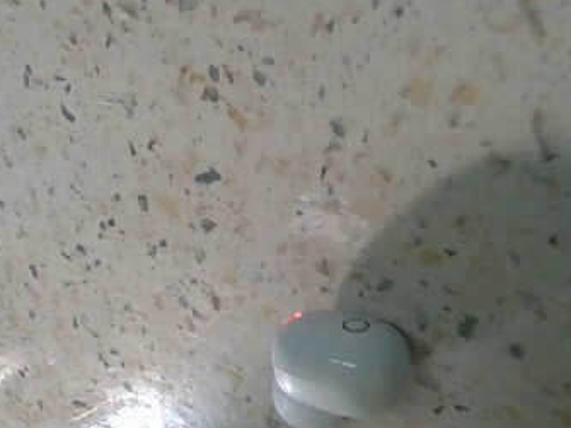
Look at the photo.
(1) Determine the distance from the speckled beige desk at (x=227, y=38) to pixel (x=34, y=289). Use cm. Round it. Leave out the unit.
Solution: 9
(2) Which is the far one, the speckled beige desk at (x=227, y=38) or pixel (x=34, y=289)?
Solution: pixel (x=34, y=289)
(3) What is the distance between the camera and pixel (x=346, y=149)? Use cm. Round it. Leave out the unit.
Solution: 10
(4) Pixel (x=203, y=410) — depth? Use cm. Round it. Leave out the unit.
Solution: 14
